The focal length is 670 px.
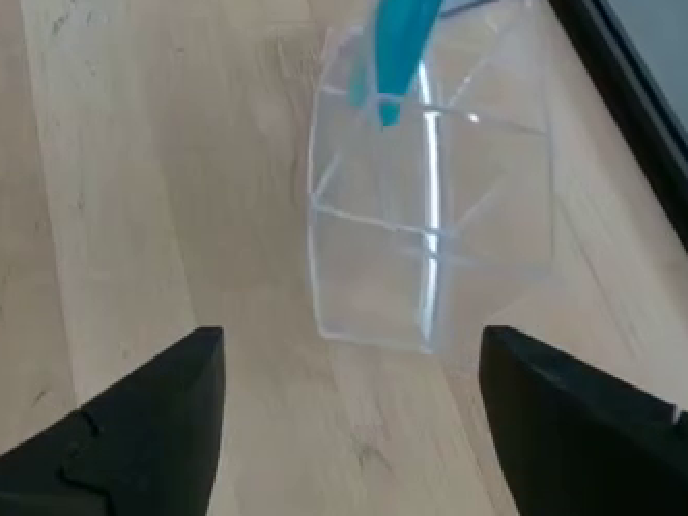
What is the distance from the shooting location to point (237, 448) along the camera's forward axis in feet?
0.771

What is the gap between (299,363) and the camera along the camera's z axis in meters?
0.256

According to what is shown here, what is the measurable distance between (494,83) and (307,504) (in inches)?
9.39

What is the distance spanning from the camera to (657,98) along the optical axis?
37.2cm

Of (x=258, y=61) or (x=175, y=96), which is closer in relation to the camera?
(x=175, y=96)

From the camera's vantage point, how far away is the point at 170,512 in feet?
0.247

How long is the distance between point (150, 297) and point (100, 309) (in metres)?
0.019

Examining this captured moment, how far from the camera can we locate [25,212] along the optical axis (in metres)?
0.245

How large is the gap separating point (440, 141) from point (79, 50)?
0.173m

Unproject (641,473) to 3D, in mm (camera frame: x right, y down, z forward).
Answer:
(29, 21, 69)

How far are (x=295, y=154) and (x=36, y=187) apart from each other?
111 mm

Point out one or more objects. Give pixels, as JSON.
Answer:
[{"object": "clear plastic container", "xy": [419, 214]}]

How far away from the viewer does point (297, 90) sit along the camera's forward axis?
31.6 centimetres

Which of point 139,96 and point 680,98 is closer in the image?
point 139,96

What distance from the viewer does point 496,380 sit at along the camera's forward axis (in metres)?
0.103

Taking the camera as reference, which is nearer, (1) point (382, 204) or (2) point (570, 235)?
(1) point (382, 204)

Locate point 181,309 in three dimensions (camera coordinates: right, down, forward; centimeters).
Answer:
(-6.2, 1.9, 25.0)

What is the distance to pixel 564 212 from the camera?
338 millimetres
